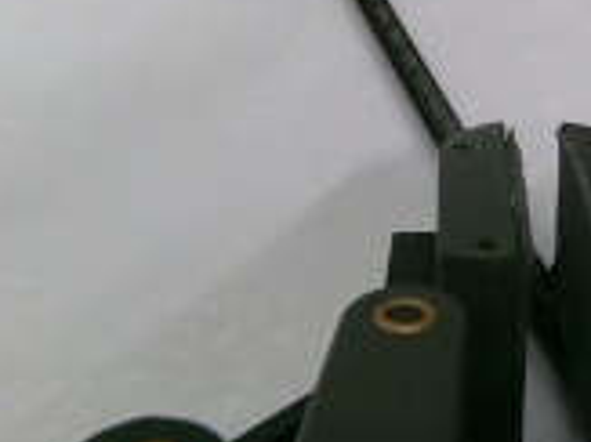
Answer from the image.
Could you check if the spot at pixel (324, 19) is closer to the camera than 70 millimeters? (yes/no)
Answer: no
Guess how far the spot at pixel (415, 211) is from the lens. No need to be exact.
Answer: 118 millimeters from the camera.
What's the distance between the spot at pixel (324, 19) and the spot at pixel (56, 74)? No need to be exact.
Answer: It's about 44 millimeters.
